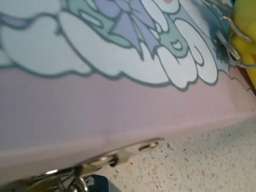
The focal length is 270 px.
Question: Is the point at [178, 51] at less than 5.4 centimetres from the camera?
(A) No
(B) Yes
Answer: (A) No

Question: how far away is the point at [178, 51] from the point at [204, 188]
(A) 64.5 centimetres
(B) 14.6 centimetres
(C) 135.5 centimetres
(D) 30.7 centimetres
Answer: (B) 14.6 centimetres

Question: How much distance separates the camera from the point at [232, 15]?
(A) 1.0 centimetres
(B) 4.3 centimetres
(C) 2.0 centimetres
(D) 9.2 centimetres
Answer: (D) 9.2 centimetres

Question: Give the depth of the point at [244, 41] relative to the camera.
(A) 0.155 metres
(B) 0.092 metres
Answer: (B) 0.092 metres

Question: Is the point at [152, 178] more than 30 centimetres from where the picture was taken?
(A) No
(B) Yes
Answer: (A) No

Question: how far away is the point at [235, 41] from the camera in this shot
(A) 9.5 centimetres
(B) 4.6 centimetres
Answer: (A) 9.5 centimetres

